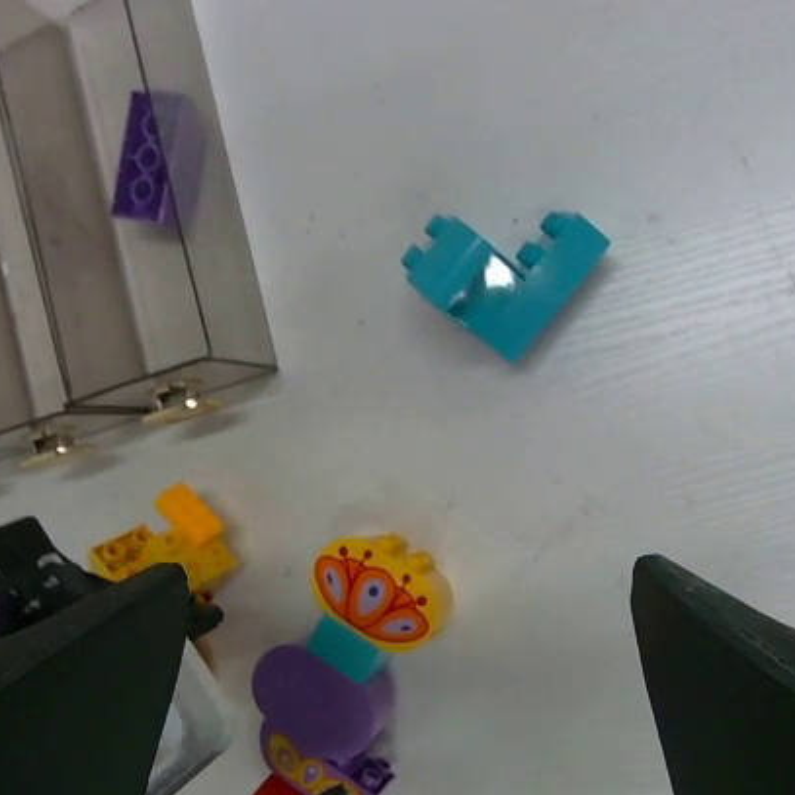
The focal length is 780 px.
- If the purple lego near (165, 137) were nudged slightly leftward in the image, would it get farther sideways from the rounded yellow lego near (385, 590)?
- Yes
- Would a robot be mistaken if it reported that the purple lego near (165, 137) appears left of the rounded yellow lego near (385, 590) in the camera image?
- No
